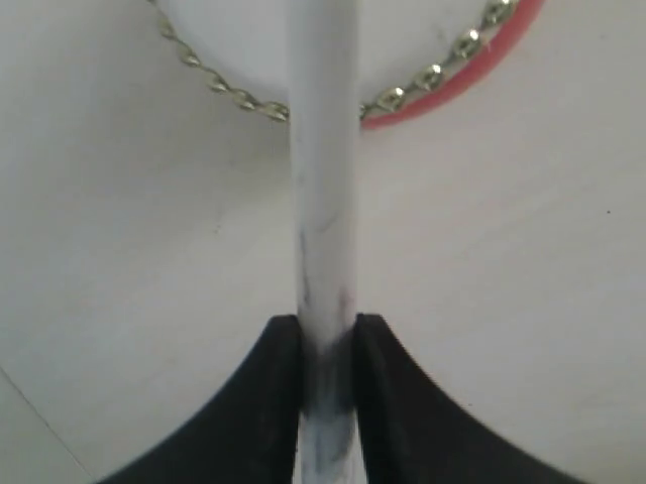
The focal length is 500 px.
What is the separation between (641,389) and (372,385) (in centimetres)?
23.4

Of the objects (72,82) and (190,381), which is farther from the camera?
(190,381)

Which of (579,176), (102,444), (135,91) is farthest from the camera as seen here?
(102,444)

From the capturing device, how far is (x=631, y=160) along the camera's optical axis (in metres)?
0.221

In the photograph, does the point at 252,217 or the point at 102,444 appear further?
the point at 102,444

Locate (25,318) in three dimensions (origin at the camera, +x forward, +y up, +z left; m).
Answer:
(0.381, -0.075, 0.224)

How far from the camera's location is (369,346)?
0.098m

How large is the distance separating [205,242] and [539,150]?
19.4 centimetres

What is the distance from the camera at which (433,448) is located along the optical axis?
0.066 m

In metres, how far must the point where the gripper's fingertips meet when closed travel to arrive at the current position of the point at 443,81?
0.080

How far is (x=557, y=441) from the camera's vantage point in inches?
11.02

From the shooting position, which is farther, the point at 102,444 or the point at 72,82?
the point at 102,444

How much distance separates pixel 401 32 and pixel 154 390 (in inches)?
12.82

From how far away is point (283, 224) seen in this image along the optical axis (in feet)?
0.938

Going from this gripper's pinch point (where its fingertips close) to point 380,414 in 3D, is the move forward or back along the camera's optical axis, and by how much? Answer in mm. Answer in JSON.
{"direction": "back", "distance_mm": 40}

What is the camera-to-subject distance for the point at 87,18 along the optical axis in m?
0.280

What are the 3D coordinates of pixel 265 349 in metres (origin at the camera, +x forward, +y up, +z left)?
(0.097, -0.025, 0.011)

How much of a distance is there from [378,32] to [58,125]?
251 millimetres

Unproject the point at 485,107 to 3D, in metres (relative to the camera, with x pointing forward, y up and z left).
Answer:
(0.232, 0.052, -0.076)

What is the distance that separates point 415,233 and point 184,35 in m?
0.156

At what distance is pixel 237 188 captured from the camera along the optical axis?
0.287 meters

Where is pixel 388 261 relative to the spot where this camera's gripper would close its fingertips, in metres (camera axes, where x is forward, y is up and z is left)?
(0.153, 0.009, -0.035)

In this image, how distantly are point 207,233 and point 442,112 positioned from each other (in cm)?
15.6

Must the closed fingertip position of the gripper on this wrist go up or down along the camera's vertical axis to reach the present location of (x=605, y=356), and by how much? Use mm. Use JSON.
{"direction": "down", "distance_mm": 38}

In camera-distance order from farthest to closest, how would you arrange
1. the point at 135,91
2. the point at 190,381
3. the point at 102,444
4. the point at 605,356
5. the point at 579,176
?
the point at 102,444, the point at 190,381, the point at 135,91, the point at 605,356, the point at 579,176

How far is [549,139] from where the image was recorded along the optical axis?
0.747 ft

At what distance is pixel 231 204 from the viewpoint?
0.292 metres
